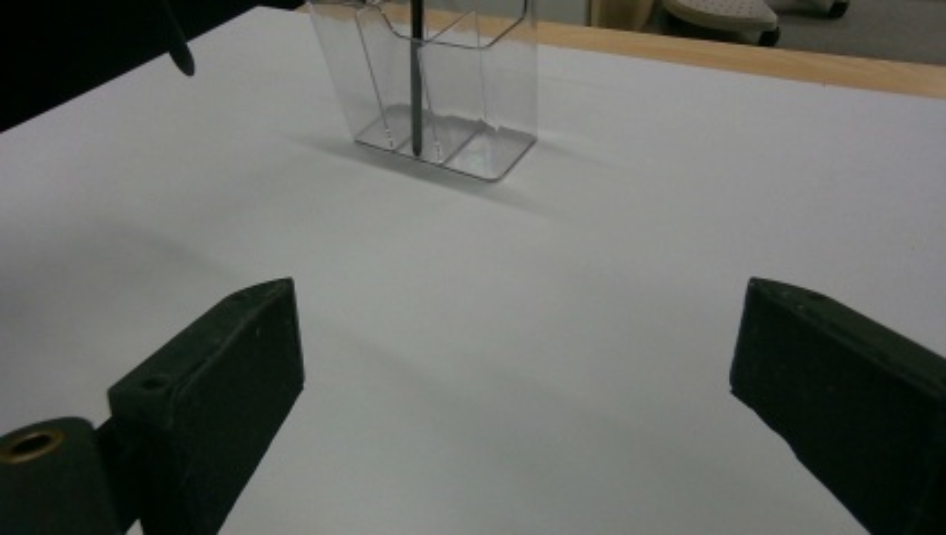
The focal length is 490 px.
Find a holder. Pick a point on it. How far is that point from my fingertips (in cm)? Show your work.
Where the fingertips would meet: at (510, 295), depth ≈ 11.2 cm
Holder: at (498, 76), depth ≈ 26.0 cm
Forward = object depth - fingertip depth = 26.0 - 11.2 = 14.8 cm
Right of the fingertips ≈ 0.5 cm
Down from the fingertips ≈ -10.9 cm
Total distance = sqrt(forward^2 + right^2 + down^2) = sqrt(14.8^2 + 0.5^2 + (-10.9)^2) = 18.4 cm
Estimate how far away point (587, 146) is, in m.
0.322
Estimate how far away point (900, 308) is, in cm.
21.3
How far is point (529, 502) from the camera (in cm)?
17.6
